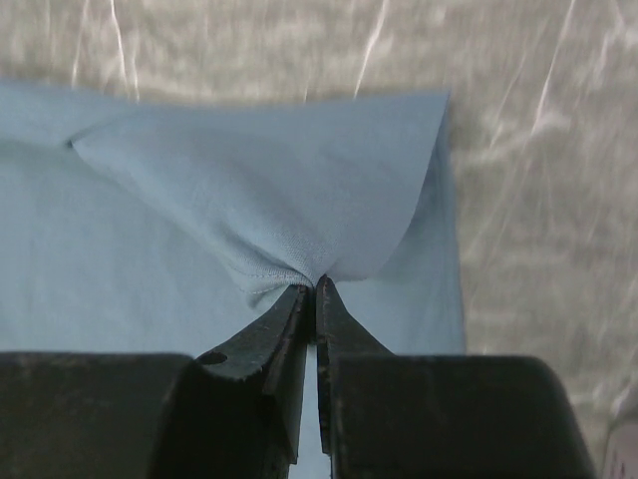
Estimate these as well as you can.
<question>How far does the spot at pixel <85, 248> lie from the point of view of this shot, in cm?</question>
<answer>29.4 centimetres</answer>
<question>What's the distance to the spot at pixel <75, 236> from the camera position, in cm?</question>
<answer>29.3 centimetres</answer>
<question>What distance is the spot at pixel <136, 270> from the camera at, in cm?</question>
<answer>29.2 centimetres</answer>
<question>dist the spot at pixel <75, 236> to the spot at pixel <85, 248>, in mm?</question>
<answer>12 millimetres</answer>
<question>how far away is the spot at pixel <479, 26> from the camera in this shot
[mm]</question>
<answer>249 millimetres</answer>
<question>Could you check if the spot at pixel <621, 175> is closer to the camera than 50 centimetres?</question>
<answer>yes</answer>
